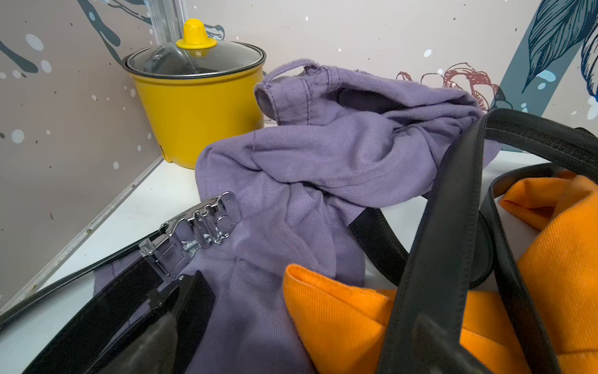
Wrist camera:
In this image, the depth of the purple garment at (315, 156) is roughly 22.4cm.
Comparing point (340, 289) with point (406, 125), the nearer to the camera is point (340, 289).
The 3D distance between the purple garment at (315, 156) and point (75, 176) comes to 29.6cm.
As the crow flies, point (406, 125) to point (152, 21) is 41.0cm.
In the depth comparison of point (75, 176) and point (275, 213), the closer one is point (275, 213).
